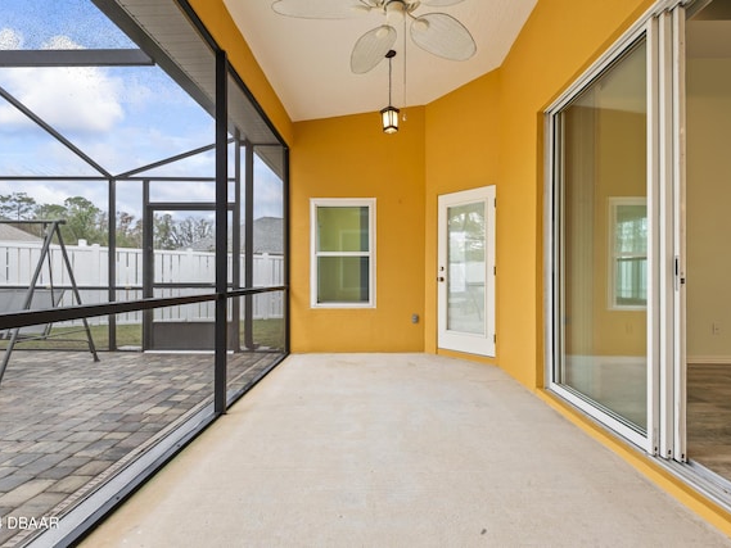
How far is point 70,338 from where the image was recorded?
364cm

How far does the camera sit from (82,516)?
1590 millimetres

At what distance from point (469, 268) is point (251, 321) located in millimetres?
2709

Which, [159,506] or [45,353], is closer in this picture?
[159,506]

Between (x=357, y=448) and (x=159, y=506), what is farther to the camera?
(x=357, y=448)

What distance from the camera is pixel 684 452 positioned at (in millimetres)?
1957

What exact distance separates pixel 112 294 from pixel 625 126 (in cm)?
429

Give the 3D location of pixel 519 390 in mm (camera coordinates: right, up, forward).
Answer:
(1362, -1032, 3462)

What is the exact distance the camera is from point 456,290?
16.0 ft

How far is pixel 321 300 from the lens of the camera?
5278mm

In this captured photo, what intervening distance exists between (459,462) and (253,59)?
145 inches

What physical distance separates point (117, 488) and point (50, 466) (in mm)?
520

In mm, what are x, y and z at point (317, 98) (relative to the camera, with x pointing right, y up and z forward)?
(-555, 2057, 4587)

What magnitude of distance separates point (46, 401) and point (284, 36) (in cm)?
342

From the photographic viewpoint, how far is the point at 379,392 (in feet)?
11.2

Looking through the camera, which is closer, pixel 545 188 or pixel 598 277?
pixel 598 277

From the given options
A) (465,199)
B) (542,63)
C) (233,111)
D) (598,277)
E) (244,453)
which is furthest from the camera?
(465,199)

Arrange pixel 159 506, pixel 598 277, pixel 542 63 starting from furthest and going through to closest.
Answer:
pixel 542 63, pixel 598 277, pixel 159 506

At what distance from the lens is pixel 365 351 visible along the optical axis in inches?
203

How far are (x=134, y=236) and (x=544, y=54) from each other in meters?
4.33

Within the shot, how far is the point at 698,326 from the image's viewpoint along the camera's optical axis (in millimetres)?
4419

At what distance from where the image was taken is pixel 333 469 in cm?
205

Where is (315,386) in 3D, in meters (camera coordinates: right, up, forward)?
(-0.46, -1.04, 3.60)
